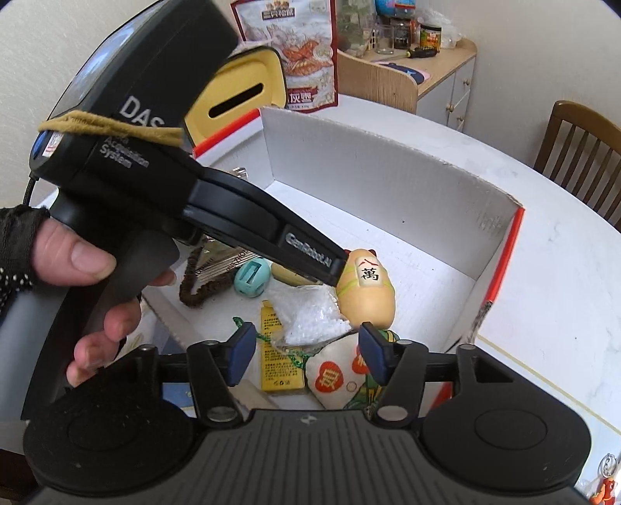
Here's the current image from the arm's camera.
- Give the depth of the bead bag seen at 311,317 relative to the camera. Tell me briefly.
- Somewhere near 21.0 centimetres.
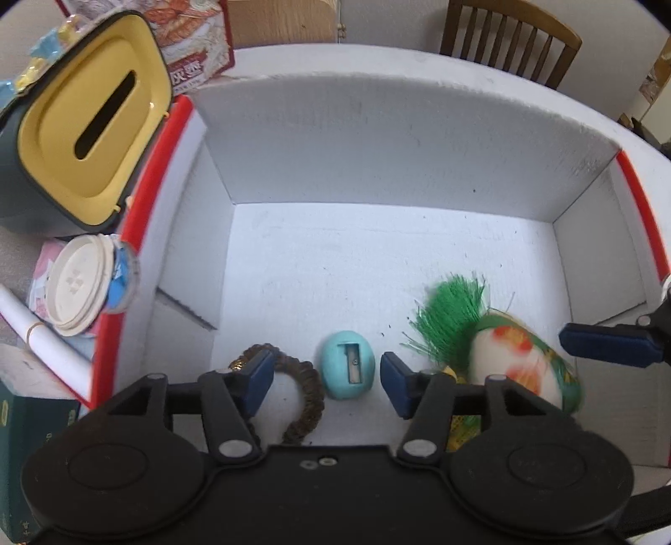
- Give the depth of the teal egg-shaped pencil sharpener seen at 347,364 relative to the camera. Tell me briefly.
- Somewhere near 17.3 centimetres.
